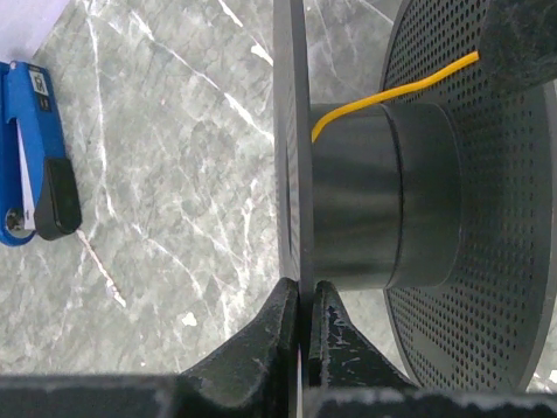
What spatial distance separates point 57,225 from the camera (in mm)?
425

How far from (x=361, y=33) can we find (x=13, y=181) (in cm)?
31.5

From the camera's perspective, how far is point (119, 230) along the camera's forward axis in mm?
428

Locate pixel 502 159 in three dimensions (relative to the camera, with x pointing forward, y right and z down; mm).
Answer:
(155, 72, -16)

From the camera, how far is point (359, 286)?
199 millimetres

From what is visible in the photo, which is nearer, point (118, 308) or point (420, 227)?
point (420, 227)

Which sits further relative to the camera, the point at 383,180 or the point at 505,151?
the point at 383,180

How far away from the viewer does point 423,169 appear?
183mm

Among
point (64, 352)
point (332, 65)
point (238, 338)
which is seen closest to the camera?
point (238, 338)

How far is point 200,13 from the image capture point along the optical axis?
0.383m

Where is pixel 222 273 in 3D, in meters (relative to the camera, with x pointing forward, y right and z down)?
(0.381, -0.041, 0.049)

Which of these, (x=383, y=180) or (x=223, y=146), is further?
(x=223, y=146)

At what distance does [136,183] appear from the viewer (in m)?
0.418

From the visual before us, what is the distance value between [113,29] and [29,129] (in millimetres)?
106

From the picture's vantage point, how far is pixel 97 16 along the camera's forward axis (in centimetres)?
43.1

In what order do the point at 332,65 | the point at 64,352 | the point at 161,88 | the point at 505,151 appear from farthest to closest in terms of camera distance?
the point at 64,352, the point at 161,88, the point at 332,65, the point at 505,151

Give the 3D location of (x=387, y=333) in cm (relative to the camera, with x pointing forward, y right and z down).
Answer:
(32.0, 7.1, 8.1)

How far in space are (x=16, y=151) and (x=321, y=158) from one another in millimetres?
355

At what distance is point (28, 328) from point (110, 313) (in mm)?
105

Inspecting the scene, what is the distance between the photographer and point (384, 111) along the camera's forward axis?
197 millimetres

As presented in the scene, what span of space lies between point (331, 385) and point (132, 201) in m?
0.371

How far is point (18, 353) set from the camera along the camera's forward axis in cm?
49.5

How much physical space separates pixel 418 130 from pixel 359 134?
0.91 inches
